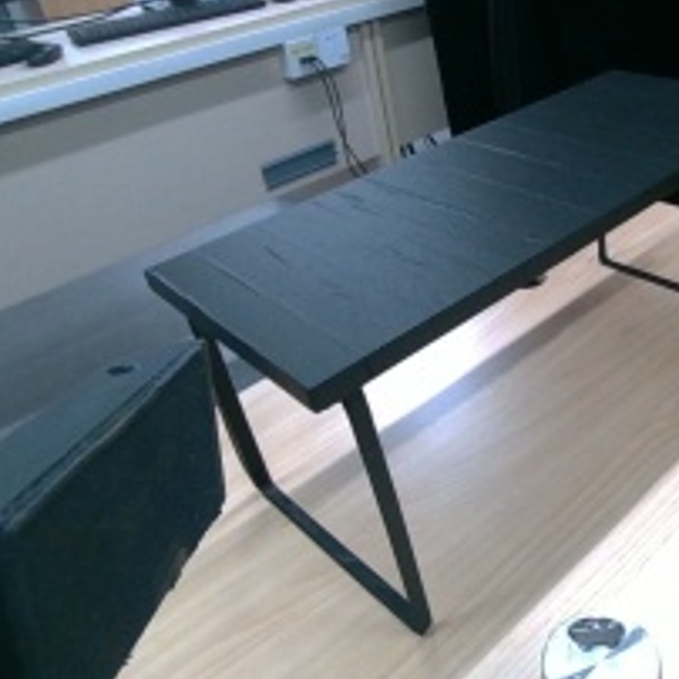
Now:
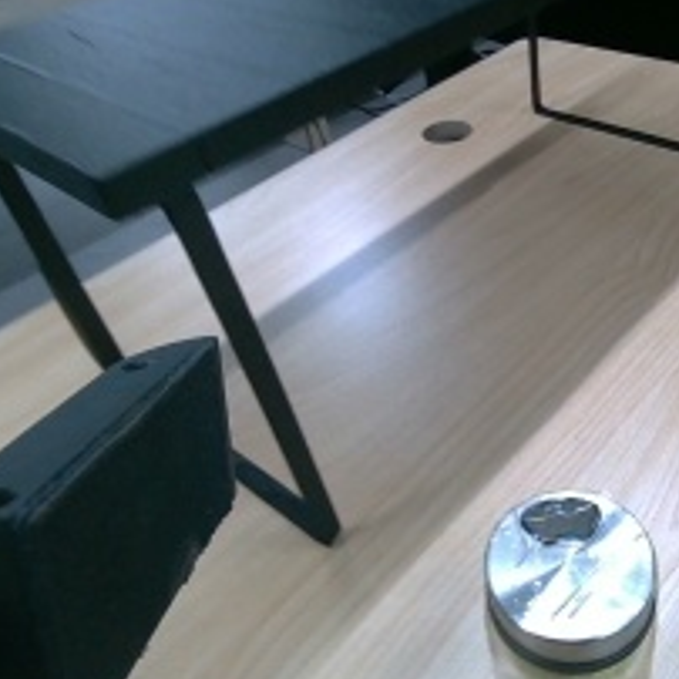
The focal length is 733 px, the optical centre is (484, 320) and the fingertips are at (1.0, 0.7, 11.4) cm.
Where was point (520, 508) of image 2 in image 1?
[568, 621]
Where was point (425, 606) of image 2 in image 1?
out of view
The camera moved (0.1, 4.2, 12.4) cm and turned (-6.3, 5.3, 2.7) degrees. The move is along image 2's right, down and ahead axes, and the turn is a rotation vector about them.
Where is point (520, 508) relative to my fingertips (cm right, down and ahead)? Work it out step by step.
Match in image 1: (568, 621)
Lens distortion: small, but the point shifts too little to triangulate reliably
Depth by eye ≈ 26.2 cm
Right of the camera = (x − centre x) × depth / focal length = (520 − 484) × 26.2 / 733 = 1.3 cm
Down from the camera = (y − centre y) × depth / focal length = (508 − 320) × 26.2 / 733 = 6.7 cm
Offset = (right, down, depth) − fingertips = (1.3, 6.7, 26.2) − (1.0, 0.7, 11.4) = (0.3, 6.0, 14.8) cm
Between the fingers? no
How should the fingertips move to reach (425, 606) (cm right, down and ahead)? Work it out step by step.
Match in image 1: out of view, so can't triangulate
Depth by eye ≈ 33.6 cm
Right of the camera = (x − centre x) × depth / focal length = (425 − 484) × 33.6 / 733 = -2.7 cm
Down from the camera = (y − centre y) × depth / focal length = (606 − 320) × 33.6 / 733 = 13.1 cm
Offset = (right, down, depth) − fingertips = (-2.7, 13.1, 33.6) − (1.0, 0.7, 11.4) = (-3.7, 12.4, 22.2) cm
Between the fingers? no
